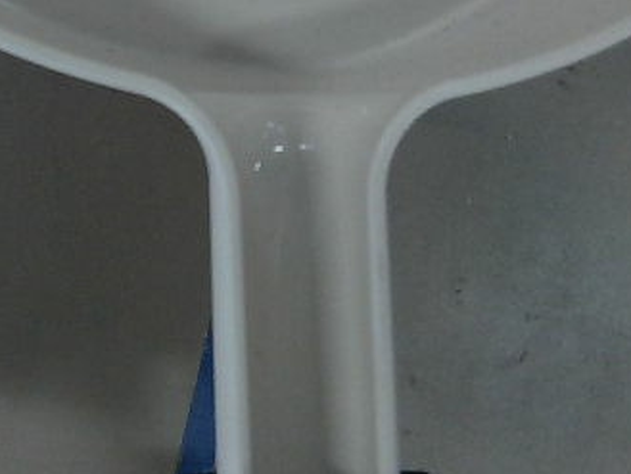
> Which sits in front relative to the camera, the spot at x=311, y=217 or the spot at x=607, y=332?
the spot at x=311, y=217
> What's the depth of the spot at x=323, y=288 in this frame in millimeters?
about 149 mm
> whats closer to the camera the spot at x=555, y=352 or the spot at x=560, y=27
the spot at x=560, y=27
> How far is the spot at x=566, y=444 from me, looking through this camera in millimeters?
about 258 mm
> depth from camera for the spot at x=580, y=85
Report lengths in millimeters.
about 244 mm
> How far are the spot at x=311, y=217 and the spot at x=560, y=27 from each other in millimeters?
about 66 mm
